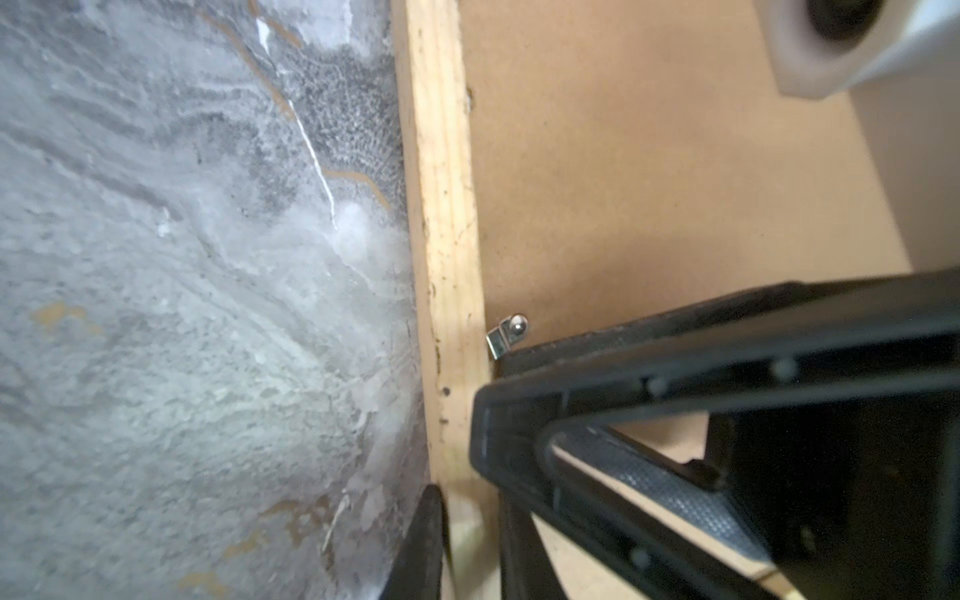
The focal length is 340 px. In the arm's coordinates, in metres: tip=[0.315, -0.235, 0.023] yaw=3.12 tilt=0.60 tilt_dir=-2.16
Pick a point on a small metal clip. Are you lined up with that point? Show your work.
Small metal clip: pixel (508, 332)
Where the gripper would land if lowered vertically: (467, 502)
Error right in the image ≈ 0.015 m
Error up in the image ≈ 0.044 m
Image right, in the arm's axes = (cos(yaw), sin(yaw)) = (cos(3.12), sin(3.12)) = (-1.000, 0.022)
Image up, in the arm's axes = (-sin(yaw), cos(yaw)) = (-0.022, -1.000)
Move = error right · image right + error up · image up = 0.015 · (-1.000, 0.022) + 0.044 · (-0.022, -1.000) = (-0.016, -0.044) m
New position = tip + move = (0.315, -0.235) + (-0.016, -0.044) = (0.299, -0.279) m
Distance to move = √((-0.016)² + (-0.044)²) = 0.047 m
Lined up (within 0.02 m)? 0.047 ≥ 0.02, so no
